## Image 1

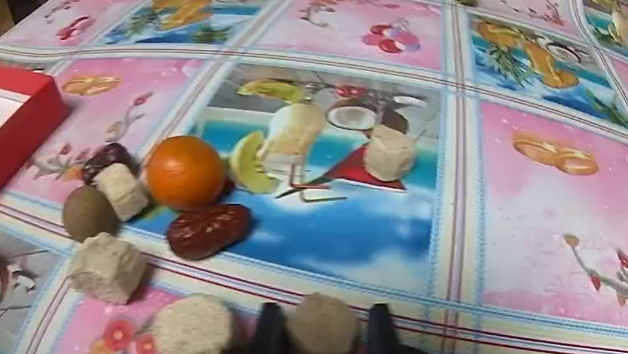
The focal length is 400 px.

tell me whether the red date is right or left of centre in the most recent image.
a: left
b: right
a
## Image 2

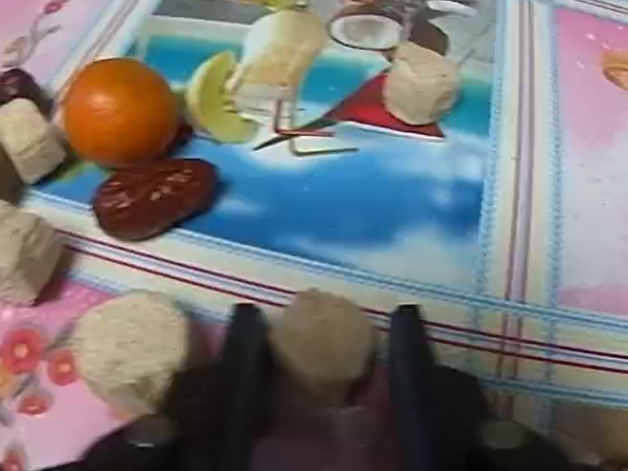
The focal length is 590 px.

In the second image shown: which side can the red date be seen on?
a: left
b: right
a
